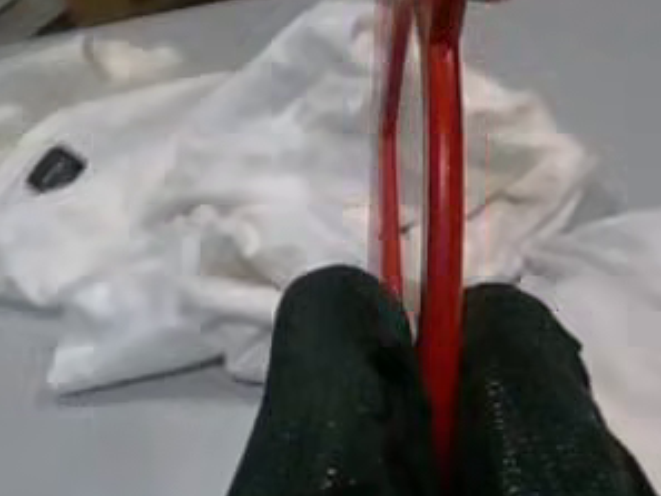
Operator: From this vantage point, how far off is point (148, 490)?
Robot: 28.0 cm
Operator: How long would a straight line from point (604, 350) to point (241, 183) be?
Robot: 18.6 cm
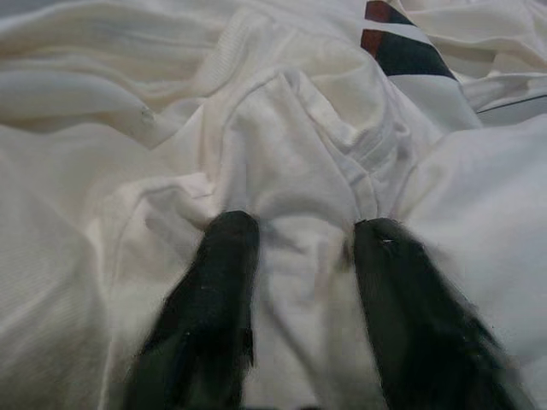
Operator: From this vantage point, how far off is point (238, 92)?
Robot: 10.9 cm
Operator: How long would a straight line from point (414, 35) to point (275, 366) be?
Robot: 16.6 cm
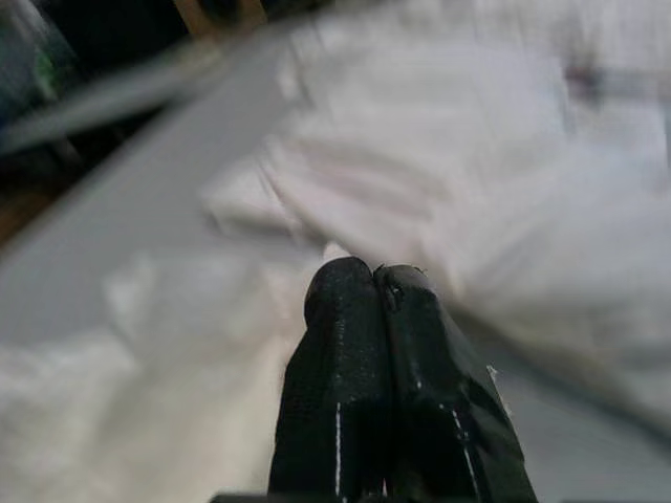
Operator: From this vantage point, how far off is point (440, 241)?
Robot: 16.2 cm
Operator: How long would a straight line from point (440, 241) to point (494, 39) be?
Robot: 22.2 cm
